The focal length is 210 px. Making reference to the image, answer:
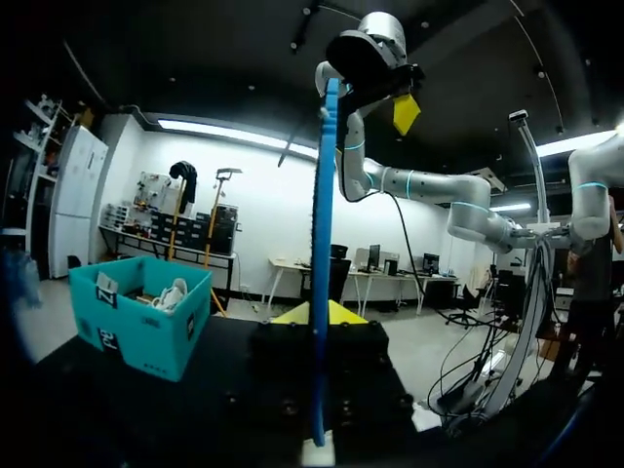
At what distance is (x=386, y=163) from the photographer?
12.052ft

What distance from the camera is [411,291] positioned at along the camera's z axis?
390.5 centimetres

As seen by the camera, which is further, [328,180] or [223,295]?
[223,295]

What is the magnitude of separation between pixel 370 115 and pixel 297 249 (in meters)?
2.654

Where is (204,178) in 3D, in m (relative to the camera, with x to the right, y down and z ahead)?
(-1.797, -0.813, 2.876)

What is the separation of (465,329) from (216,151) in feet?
16.624

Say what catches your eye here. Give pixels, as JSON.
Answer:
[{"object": "insole", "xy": [322, 245]}]

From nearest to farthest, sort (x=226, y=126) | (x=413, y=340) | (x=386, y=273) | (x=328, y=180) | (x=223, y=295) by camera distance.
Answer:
1. (x=328, y=180)
2. (x=413, y=340)
3. (x=226, y=126)
4. (x=223, y=295)
5. (x=386, y=273)

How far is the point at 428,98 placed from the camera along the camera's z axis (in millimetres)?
2307

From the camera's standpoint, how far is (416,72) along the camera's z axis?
0.168 meters

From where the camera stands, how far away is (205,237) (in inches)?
97.85

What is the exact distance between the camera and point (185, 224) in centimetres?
237.1

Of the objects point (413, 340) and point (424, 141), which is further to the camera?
point (424, 141)

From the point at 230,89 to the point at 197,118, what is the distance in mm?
759

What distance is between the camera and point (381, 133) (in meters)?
3.537

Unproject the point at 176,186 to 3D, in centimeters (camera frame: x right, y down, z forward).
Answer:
(-223.1, -68.7, 269.0)

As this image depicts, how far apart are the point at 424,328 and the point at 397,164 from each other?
3.062m

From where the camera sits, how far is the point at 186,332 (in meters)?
0.320
